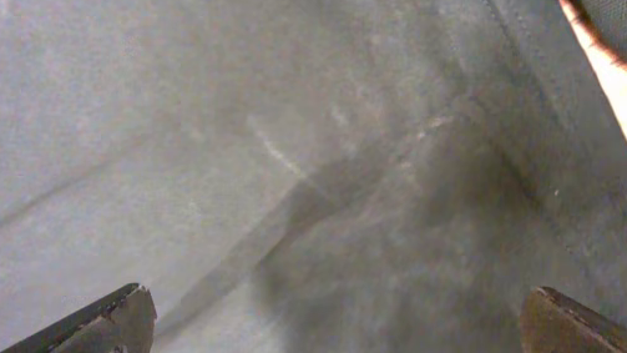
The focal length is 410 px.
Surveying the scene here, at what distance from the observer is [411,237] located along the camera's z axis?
0.15 metres

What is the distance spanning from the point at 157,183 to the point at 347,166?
0.09 metres

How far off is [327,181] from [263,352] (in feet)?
0.27

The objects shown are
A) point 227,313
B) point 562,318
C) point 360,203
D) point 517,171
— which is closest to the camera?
point 562,318

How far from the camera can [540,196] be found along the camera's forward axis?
131mm

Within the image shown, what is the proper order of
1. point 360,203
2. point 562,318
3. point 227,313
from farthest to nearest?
1. point 227,313
2. point 360,203
3. point 562,318

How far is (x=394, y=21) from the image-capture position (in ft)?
0.46

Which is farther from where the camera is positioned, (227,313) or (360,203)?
(227,313)

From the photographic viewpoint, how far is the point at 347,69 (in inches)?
5.90

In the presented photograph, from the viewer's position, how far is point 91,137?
19.9 centimetres

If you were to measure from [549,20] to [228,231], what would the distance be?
0.475ft

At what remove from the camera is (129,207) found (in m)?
0.20

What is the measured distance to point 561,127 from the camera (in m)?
0.13

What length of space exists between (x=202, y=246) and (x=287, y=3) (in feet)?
0.36

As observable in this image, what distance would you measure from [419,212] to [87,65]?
0.17 metres

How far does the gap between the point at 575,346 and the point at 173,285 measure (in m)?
0.16

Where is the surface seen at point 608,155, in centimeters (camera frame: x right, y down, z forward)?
(9.4, -0.7, 12.3)

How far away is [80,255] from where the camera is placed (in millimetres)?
211

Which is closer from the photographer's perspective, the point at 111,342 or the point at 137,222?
the point at 111,342

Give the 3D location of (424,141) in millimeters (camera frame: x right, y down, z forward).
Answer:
(40, -13, 143)

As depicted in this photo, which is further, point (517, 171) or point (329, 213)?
point (329, 213)

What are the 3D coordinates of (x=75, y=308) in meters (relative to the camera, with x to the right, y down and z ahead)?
(-0.122, 0.068, 0.217)

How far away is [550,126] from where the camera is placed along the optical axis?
0.419ft
